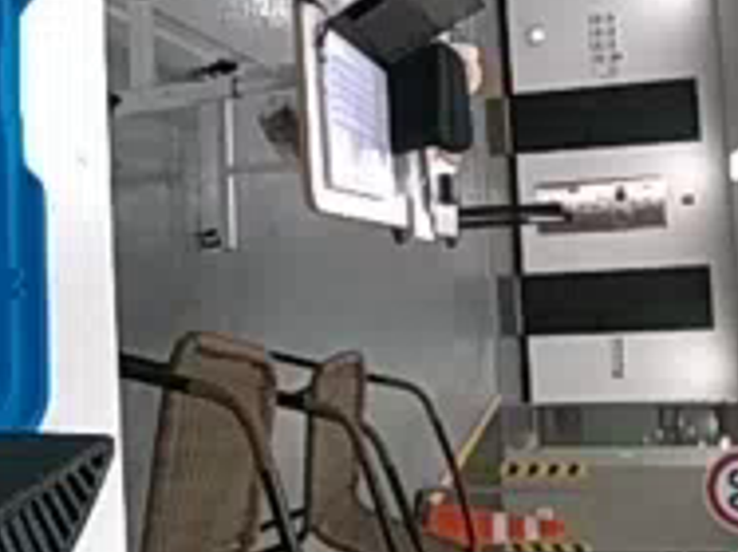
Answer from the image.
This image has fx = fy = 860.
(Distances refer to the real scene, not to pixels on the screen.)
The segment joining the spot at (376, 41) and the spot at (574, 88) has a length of 7.565 meters.
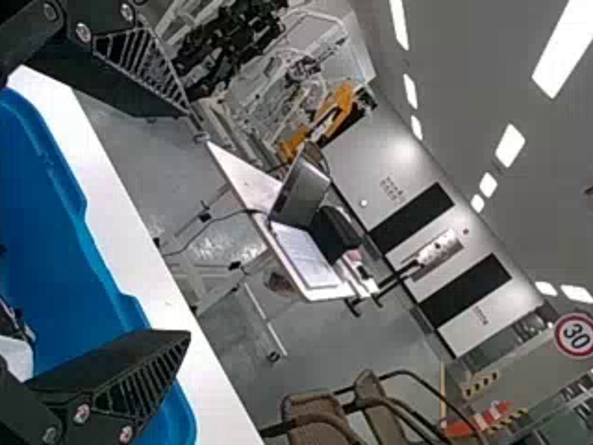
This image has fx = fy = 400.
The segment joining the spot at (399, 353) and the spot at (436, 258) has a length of 3.796 meters.
